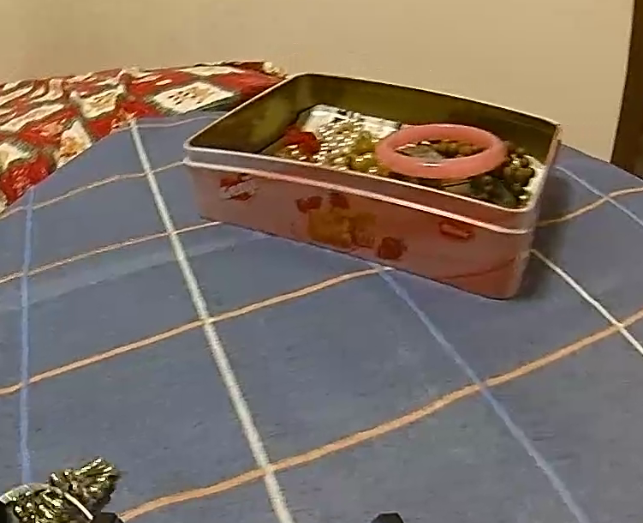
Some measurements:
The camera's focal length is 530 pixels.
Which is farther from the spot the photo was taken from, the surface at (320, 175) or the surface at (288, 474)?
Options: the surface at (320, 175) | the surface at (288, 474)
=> the surface at (320, 175)
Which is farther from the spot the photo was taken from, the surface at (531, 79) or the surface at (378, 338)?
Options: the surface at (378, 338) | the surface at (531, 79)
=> the surface at (531, 79)
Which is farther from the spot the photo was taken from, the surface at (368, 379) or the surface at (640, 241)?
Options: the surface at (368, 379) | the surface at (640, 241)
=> the surface at (640, 241)
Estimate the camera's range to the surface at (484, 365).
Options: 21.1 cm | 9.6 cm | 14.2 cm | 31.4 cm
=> 21.1 cm
